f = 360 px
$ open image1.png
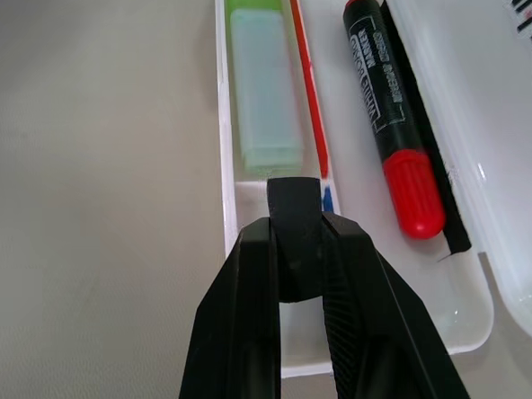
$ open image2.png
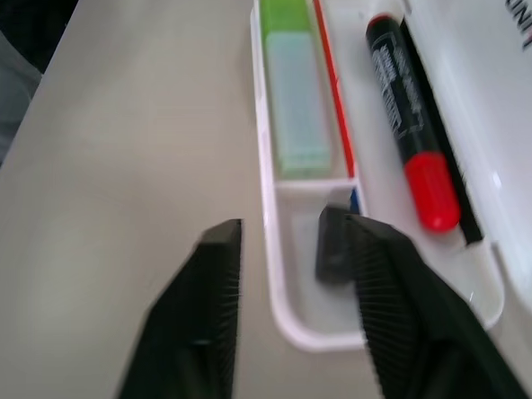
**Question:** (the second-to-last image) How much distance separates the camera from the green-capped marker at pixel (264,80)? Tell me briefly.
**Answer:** Its depth is about 0.152 m.

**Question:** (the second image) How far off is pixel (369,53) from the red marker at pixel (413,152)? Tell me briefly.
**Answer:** It comes to 0.076 m.

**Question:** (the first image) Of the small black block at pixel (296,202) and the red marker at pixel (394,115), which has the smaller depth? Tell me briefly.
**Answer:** That would be the small black block.

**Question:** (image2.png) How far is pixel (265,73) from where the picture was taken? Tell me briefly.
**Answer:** It's roughly 0.178 m from the lens.

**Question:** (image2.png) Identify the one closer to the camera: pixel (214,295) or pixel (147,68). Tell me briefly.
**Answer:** Pixel (214,295), I think.

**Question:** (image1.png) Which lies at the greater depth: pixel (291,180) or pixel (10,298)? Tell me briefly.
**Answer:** Pixel (10,298) is farther.

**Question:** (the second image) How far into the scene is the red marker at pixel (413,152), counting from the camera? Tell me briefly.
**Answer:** Somewhere near 0.164 m.

